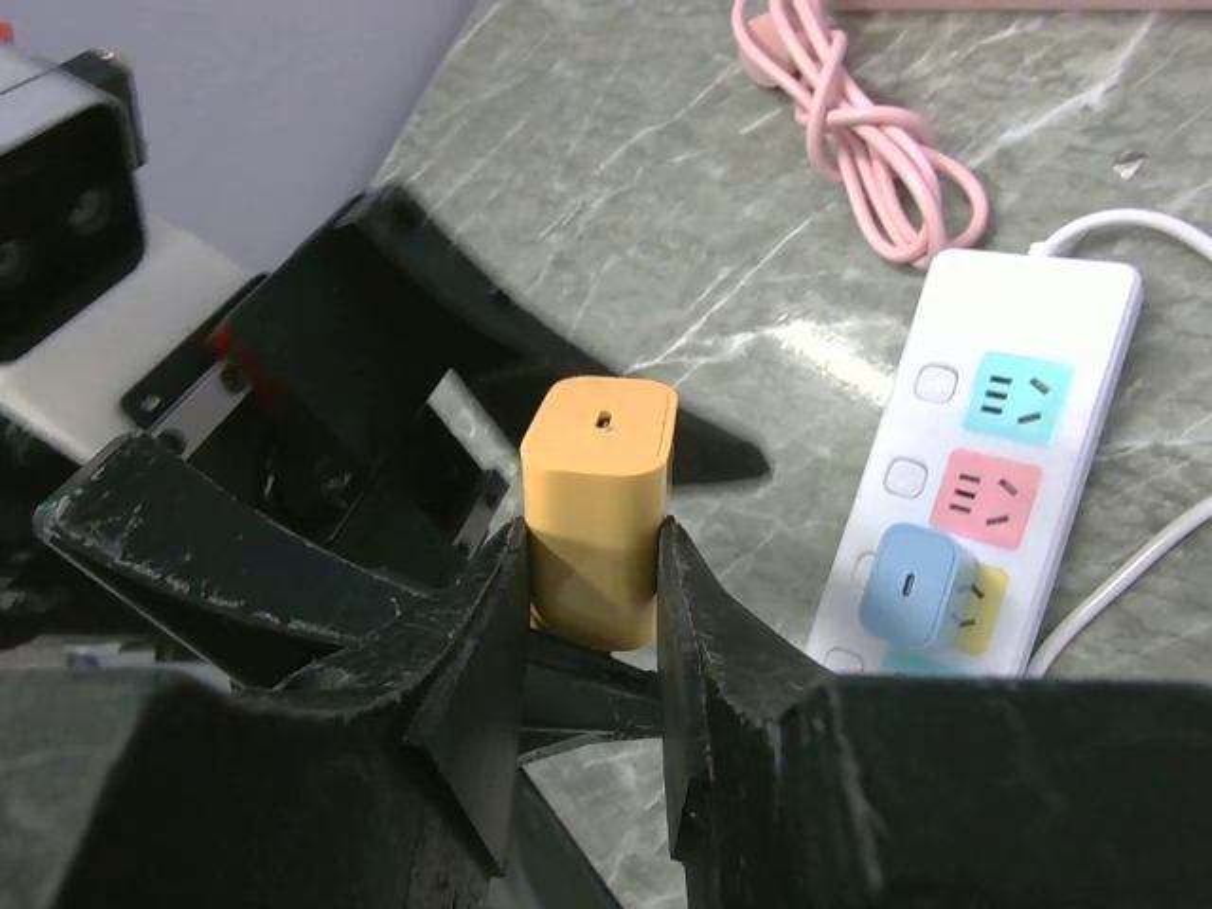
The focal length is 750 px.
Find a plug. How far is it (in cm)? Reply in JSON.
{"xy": [919, 582], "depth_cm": 25.9}
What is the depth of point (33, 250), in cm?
13.5
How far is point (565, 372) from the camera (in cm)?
19.1
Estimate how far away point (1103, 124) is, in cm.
32.5
